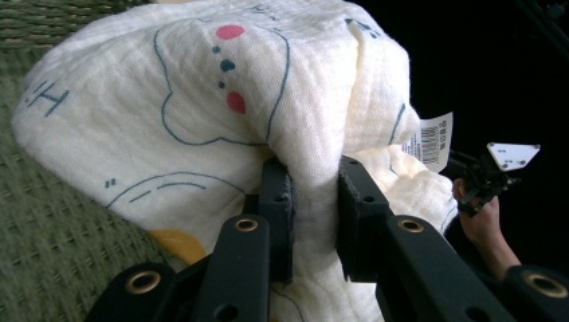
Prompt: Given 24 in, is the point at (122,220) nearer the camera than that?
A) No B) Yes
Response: B

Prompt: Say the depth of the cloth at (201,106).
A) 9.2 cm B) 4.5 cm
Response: A

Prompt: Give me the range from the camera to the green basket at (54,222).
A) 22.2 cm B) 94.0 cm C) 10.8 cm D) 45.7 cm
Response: A

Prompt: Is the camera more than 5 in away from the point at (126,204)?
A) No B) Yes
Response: A

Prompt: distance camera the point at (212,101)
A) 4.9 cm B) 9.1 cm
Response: B

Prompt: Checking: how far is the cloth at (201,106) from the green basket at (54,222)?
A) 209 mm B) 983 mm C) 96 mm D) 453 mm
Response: A

